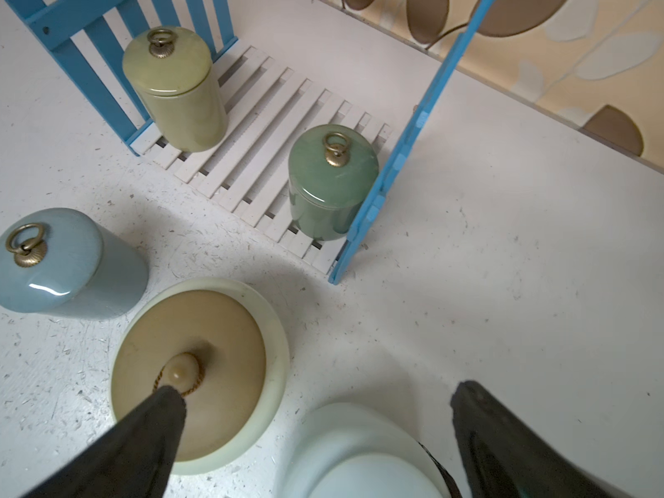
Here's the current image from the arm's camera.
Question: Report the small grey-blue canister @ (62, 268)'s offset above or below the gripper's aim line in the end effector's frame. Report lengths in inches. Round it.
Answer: down: 1 inch

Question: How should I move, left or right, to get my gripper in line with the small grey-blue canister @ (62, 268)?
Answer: left

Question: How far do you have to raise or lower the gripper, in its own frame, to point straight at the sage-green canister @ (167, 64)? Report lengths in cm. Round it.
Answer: up: 11 centimeters

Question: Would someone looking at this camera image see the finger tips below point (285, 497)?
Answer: no

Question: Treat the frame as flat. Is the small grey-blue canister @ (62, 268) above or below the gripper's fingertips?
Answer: above

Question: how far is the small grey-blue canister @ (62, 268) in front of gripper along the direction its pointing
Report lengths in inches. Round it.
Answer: 5 inches

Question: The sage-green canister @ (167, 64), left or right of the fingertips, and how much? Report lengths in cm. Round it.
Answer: left: 14 centimeters

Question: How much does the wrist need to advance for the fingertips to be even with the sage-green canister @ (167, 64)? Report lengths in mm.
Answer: 232 millimeters

